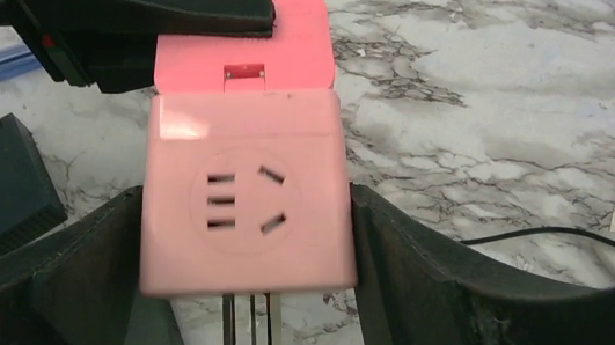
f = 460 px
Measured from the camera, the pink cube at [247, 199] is 12.8 centimeters away.
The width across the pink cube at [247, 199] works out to 5.8 centimeters.
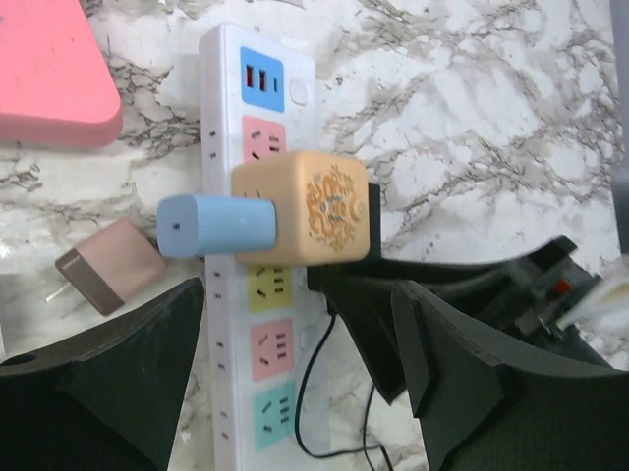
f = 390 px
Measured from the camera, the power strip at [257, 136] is 21.5 centimeters away.
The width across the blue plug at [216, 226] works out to 2.5 centimeters.
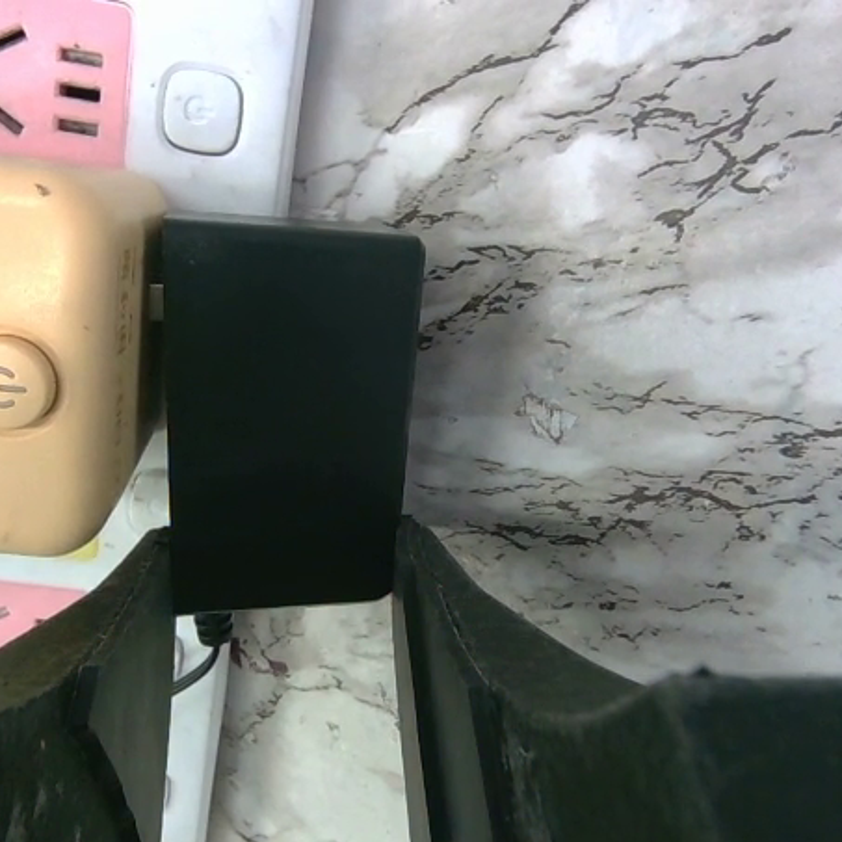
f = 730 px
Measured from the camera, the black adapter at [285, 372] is 12.2 centimeters away.
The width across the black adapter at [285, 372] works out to 4.2 centimeters.
